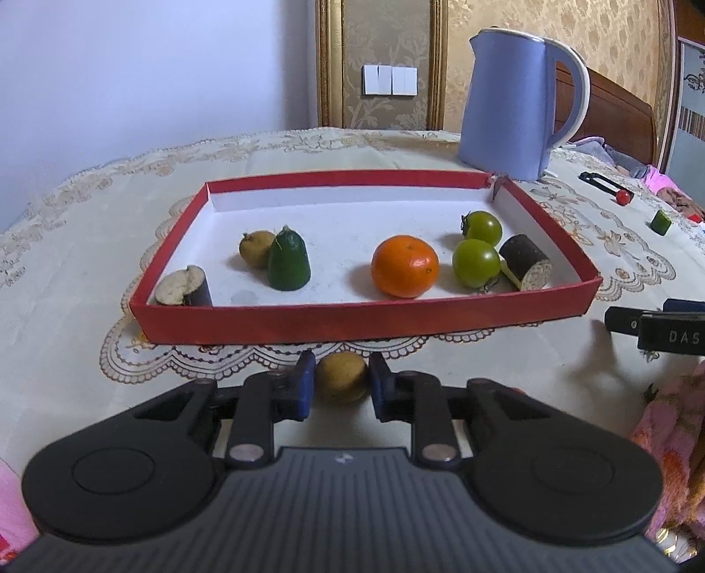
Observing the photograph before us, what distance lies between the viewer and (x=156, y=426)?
0.062 metres

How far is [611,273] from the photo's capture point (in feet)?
0.786

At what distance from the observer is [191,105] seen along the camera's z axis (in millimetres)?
740

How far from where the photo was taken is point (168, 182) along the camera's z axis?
403mm

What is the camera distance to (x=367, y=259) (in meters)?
0.247

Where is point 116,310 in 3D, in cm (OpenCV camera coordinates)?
(-16.8, 2.3, 20.1)

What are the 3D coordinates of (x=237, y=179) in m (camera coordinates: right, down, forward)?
(-0.104, -0.097, 0.301)

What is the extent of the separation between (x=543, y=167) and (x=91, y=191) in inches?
28.28

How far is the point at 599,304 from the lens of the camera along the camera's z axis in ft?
0.677

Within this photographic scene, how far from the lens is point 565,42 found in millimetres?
904

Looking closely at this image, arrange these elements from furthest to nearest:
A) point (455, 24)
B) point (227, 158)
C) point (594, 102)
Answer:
1. point (594, 102)
2. point (455, 24)
3. point (227, 158)

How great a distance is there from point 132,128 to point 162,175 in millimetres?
495

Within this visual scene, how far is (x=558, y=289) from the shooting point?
0.563 ft

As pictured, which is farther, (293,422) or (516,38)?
(516,38)

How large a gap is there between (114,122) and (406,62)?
0.849 metres

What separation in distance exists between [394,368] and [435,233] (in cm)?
14.9

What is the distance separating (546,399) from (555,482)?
12.8 cm

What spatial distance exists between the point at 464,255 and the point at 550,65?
37.5cm

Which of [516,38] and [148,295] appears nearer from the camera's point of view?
[148,295]

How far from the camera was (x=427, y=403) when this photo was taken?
82 mm

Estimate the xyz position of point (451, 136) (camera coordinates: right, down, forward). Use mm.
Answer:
(222, -294, 611)

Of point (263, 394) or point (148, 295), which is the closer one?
point (263, 394)

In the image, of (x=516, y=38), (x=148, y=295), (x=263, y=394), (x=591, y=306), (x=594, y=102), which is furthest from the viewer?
(x=594, y=102)
